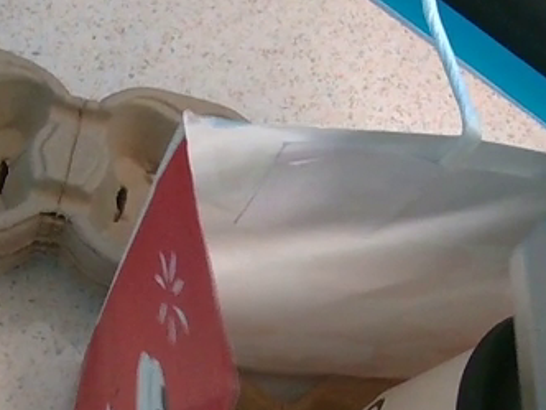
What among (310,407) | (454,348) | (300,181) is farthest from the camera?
(310,407)

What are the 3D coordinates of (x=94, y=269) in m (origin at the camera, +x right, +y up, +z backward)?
(-0.086, -0.031, -0.301)

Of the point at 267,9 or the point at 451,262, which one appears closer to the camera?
the point at 451,262

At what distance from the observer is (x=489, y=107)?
56.1cm

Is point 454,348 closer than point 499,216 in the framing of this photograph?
No

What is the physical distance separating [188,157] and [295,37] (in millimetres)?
410

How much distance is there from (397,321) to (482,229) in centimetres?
8.8

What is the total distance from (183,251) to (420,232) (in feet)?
0.291

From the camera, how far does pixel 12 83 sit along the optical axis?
31.4 centimetres

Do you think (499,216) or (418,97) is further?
(418,97)

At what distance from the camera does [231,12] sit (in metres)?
0.508

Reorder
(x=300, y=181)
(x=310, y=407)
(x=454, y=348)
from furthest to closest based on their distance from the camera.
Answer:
(x=310, y=407) > (x=454, y=348) > (x=300, y=181)

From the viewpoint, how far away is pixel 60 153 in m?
0.302

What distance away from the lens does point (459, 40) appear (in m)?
0.595

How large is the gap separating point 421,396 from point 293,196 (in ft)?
0.345

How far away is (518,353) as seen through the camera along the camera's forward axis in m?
0.120

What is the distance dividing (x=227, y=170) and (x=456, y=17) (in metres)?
0.517

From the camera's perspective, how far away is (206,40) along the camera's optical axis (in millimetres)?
487

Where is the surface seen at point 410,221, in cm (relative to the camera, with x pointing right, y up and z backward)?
(3.8, -0.5, -18.6)

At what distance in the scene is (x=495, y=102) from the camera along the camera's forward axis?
22.31 inches

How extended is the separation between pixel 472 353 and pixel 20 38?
14.39 inches

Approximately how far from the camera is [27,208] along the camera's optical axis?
28.4 cm

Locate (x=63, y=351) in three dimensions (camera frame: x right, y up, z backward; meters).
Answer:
(-0.119, -0.083, -0.350)
